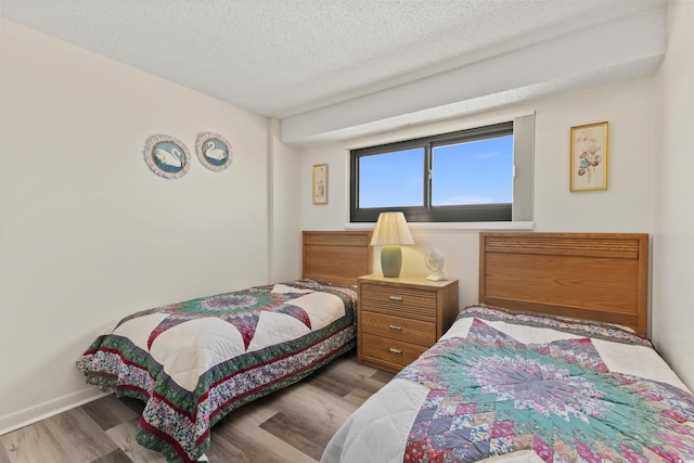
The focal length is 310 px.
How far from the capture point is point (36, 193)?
1805mm

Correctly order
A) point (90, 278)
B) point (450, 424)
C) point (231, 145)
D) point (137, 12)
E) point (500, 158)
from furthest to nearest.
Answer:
point (231, 145)
point (500, 158)
point (90, 278)
point (137, 12)
point (450, 424)

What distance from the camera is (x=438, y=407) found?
1.00 metres

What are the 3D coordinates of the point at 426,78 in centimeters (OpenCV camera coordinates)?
(59, -114, 228)

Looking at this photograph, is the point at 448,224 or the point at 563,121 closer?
the point at 563,121

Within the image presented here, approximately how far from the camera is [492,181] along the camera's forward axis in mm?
2414

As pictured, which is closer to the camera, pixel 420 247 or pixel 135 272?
pixel 135 272

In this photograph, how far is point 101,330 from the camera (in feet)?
6.82

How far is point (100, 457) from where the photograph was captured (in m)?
1.50

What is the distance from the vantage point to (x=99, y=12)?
1.66 meters

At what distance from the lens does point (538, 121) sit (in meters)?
2.12

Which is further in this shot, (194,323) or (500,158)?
(500,158)

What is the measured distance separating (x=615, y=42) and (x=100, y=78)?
10.3ft

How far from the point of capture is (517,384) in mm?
1166

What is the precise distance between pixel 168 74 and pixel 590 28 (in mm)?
2773

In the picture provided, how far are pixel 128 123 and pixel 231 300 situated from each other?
1.49 m

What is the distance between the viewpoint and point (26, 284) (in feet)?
5.84

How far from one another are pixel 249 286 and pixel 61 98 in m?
1.96

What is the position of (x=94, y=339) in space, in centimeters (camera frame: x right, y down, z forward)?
(-170, 73, 206)

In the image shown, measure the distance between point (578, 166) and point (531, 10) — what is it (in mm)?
983

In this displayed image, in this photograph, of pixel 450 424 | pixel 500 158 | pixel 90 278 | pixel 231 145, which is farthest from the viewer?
pixel 231 145

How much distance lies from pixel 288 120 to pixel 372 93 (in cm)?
102

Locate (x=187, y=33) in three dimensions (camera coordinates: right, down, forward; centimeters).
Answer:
(-94, -117, 181)
